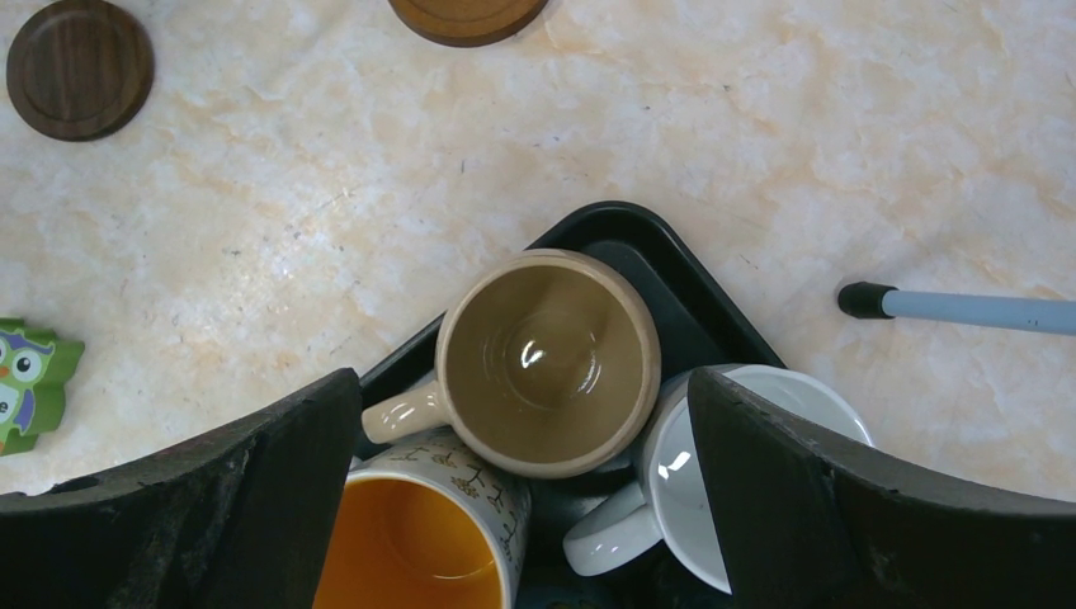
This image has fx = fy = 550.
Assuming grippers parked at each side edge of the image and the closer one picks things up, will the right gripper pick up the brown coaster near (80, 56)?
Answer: No
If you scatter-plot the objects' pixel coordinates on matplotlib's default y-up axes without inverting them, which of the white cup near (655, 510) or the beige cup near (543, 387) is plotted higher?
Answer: The white cup
